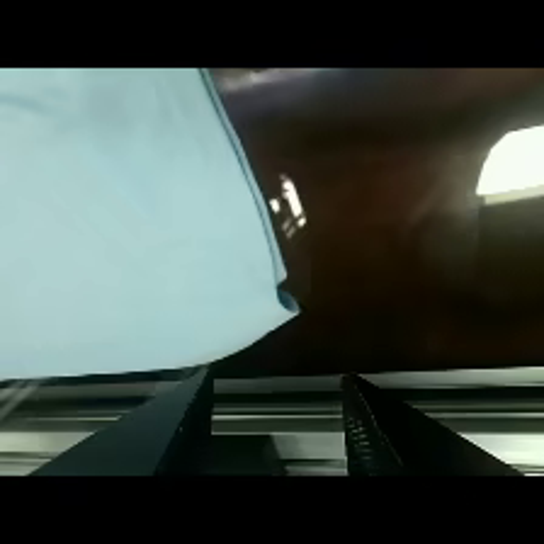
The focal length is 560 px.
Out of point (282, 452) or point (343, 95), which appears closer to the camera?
point (343, 95)

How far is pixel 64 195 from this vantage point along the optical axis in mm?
352

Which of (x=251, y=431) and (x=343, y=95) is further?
(x=251, y=431)

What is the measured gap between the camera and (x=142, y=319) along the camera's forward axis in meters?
0.389

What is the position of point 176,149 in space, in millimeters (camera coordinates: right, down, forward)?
(-35, -85, 310)

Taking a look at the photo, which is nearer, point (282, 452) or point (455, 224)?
point (455, 224)

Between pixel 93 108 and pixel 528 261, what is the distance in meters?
0.246

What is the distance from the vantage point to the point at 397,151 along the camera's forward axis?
27.4 cm

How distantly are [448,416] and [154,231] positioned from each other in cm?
21.4

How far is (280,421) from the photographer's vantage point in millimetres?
391

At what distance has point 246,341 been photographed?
0.369 m

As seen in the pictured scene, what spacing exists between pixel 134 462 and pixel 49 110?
0.274m

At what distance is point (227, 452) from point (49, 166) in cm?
23.0

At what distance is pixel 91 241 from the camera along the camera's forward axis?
366 mm

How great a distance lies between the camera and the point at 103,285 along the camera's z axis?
38.3 centimetres

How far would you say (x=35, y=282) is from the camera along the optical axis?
40.2cm

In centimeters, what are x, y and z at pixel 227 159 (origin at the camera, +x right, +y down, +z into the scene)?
(-0.6, -7.8, 30.4)

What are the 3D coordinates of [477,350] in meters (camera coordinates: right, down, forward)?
(0.138, 0.028, 0.321)

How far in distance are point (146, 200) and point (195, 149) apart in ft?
0.157

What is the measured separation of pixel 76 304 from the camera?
0.402m

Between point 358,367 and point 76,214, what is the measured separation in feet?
0.672
